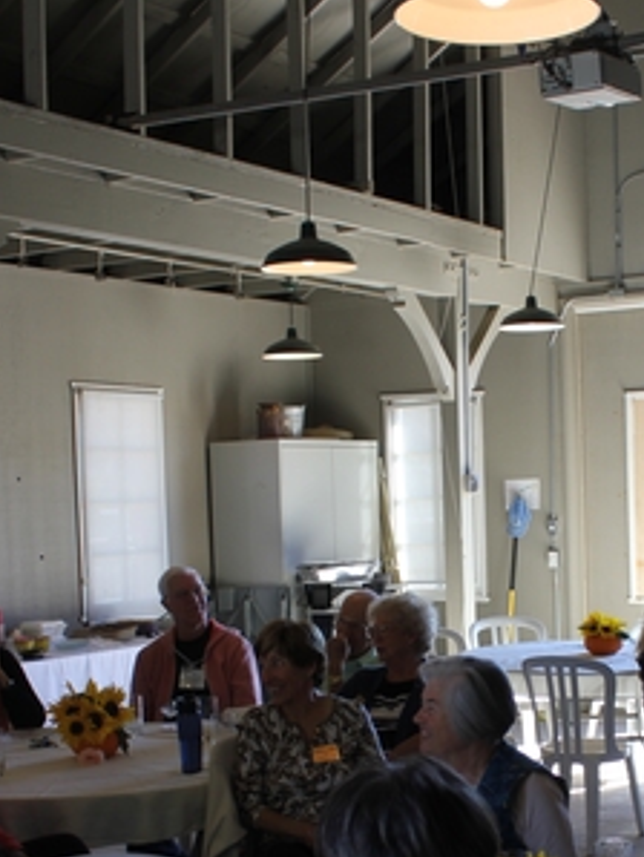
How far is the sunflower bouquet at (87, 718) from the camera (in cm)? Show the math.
Edge pixels: (52, 716), (133, 716)
True span ≈ 28.0 cm
Span in pixels = 133 − 52 = 81 px
Focal length ≈ 1500 px
Distance from the camera = focal length × true span ÷ span in pixels = 1500 × 28.0 ÷ 81 = 518.5 cm
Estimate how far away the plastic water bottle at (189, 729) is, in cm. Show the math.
Edge pixels: (189, 693), (189, 775)
True span ≈ 27.0 cm
Span in pixels = 775 − 693 = 82 px
Distance from the camera = focal length × true span ÷ span in pixels = 1500 × 27.0 ÷ 82 = 493.9 cm
